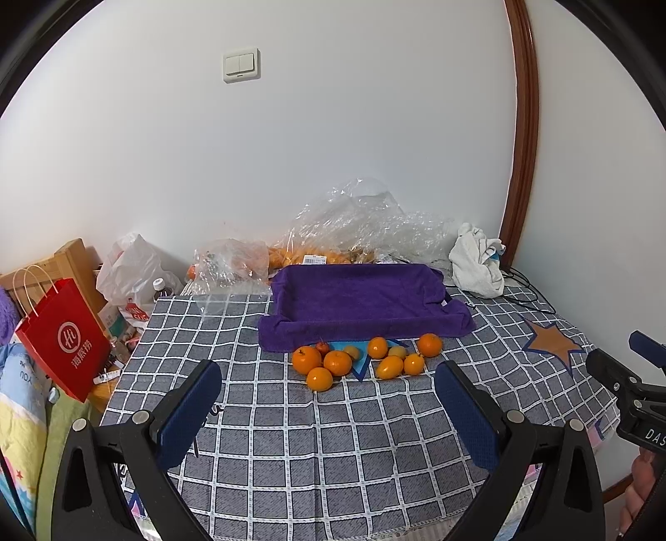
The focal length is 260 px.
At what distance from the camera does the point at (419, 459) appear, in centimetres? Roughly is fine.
24 centimetres.
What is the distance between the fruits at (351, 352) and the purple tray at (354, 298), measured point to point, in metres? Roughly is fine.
0.17 metres.
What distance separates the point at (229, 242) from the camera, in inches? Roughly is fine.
22 inches.
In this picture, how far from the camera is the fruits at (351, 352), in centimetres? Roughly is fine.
38 centimetres.
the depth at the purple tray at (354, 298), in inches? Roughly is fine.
21 inches.
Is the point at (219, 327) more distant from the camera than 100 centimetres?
No.
